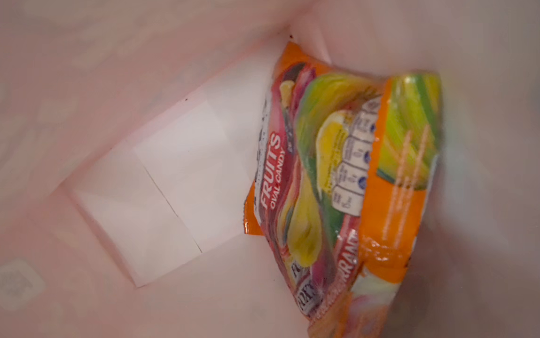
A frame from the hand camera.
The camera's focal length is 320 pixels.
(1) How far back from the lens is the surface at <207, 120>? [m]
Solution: approximately 0.245 m
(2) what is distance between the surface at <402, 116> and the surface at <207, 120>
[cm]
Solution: approximately 15.2 cm
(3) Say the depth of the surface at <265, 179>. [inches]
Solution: approximately 7.9 in
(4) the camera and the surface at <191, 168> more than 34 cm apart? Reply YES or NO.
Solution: NO
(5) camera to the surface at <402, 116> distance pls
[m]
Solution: approximately 0.127 m
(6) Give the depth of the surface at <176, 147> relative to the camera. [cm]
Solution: approximately 24.8 cm
